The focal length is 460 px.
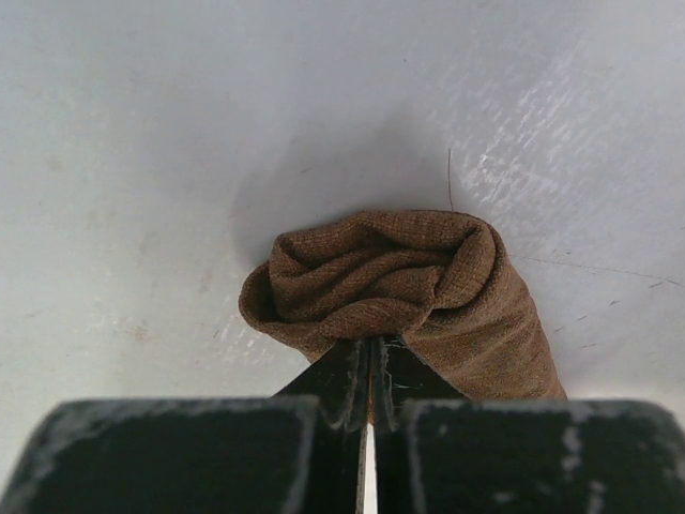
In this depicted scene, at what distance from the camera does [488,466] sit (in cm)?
3.0

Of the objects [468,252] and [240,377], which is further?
[240,377]

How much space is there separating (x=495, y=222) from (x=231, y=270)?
81 mm

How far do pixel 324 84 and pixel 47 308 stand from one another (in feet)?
0.323

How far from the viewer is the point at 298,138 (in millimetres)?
107

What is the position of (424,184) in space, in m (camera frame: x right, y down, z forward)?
(0.023, -0.020, 0.124)

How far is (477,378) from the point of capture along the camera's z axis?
173 millimetres

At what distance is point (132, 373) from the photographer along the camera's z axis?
162mm

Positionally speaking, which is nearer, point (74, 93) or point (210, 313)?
point (74, 93)

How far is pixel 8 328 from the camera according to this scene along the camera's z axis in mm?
135

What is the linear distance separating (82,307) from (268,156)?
7.2 cm

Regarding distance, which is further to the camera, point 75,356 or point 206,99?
point 75,356

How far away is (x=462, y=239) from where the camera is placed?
0.125 m

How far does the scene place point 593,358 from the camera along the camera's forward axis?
9.36 inches

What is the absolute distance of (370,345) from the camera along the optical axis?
4.22 inches

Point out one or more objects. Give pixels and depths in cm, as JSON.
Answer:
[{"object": "case", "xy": [393, 280], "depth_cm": 12.3}]

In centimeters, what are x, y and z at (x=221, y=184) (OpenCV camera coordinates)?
(-2.9, -1.7, 11.2)

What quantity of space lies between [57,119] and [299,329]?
7.1 centimetres
